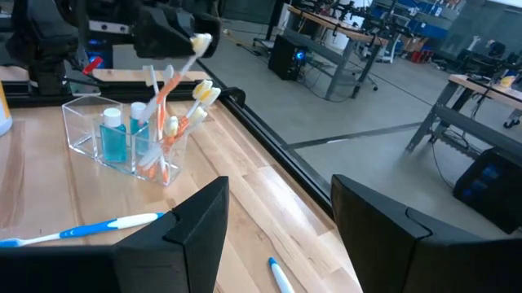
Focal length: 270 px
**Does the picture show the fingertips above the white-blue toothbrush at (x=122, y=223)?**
Yes.

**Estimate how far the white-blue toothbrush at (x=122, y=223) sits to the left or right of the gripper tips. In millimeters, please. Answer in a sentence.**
The lateral move that lines the hand up with the white-blue toothbrush at (x=122, y=223) is 187mm left.

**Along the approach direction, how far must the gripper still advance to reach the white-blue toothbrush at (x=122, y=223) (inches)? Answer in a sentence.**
Looking down the gripper's axis, the fingertips are behind the white-blue toothbrush at (x=122, y=223) by 7.3in.

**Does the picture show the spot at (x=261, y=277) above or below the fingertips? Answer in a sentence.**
The spot at (x=261, y=277) appears below the fingertips in the picture.

